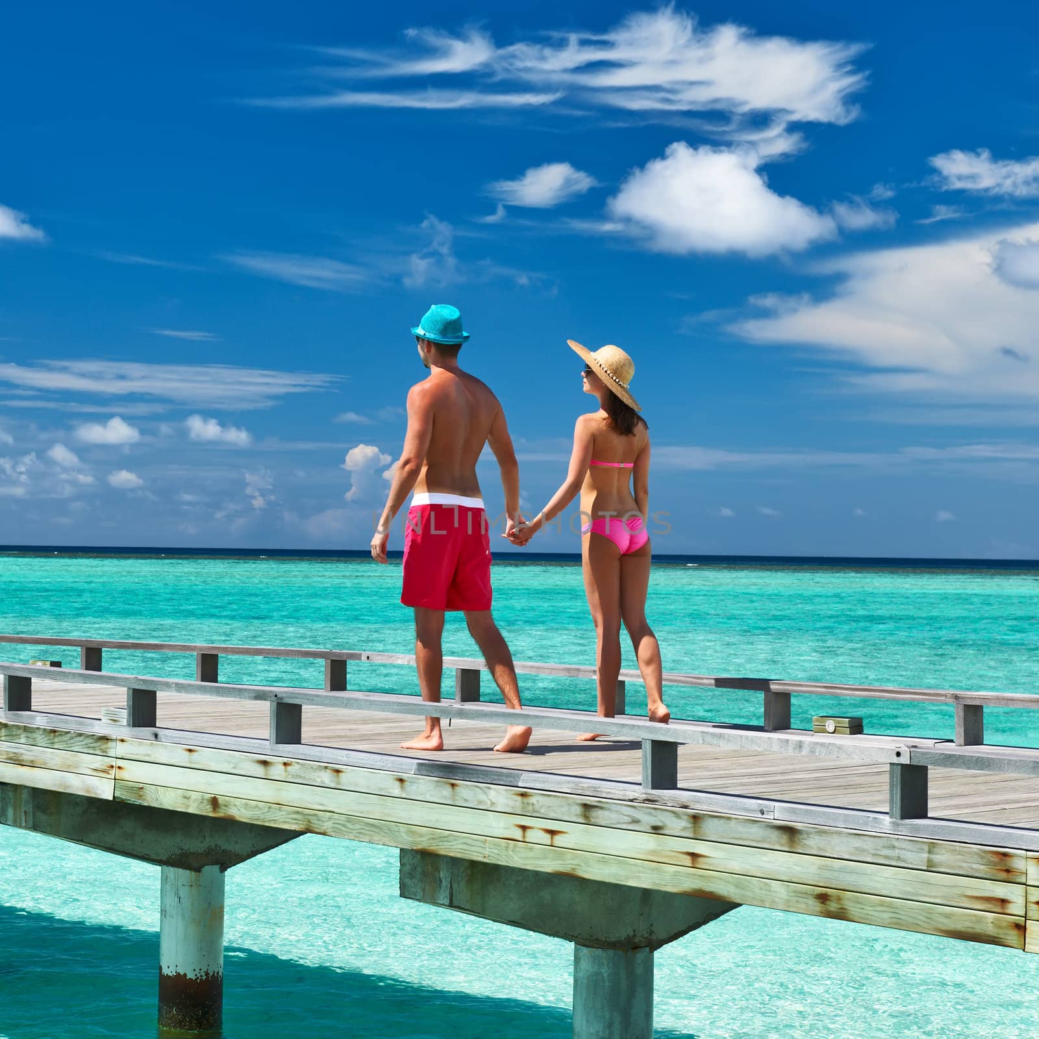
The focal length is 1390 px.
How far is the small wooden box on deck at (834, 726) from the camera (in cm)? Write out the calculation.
Endpoints: (812, 724), (863, 727)
True size: about 29.7 cm
Size in pixels = sqrt((863 - 812)^2 + (727 - 724)^2) = 51 px
Distance = focal length * true size / size in pixels = 1390 * 29.7 / 51 = 809.5 cm
